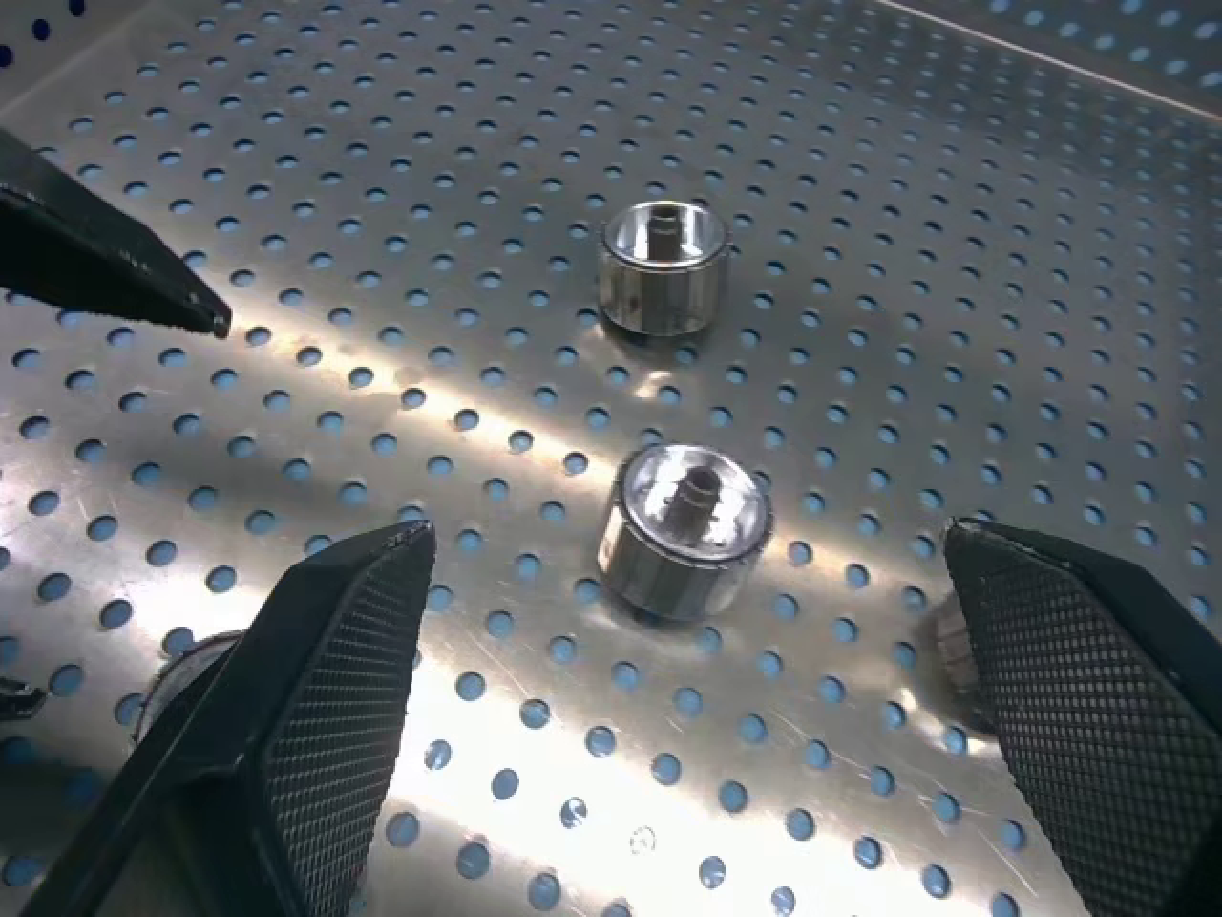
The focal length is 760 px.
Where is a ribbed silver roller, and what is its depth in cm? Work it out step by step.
Position in the image: (690, 516)
Edges: (641, 609), (719, 453)
Apparent span = √((719 - 641)² + (609 - 453)²) = 174 px
True span ≈ 4.1 cm
Depth = focal length · true span / apparent span = 760 · 4.1 / 174 = 17.9 cm
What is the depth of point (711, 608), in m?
0.17
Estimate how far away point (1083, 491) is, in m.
0.23
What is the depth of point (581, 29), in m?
0.30
